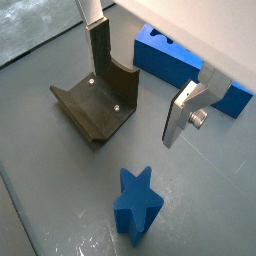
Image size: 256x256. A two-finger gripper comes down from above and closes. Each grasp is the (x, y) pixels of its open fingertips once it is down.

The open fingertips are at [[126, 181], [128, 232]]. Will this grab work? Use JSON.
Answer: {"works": false, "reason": "too_narrow"}

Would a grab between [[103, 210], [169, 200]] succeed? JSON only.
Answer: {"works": true}

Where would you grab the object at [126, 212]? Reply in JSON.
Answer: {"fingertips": [[109, 194], [167, 219]]}

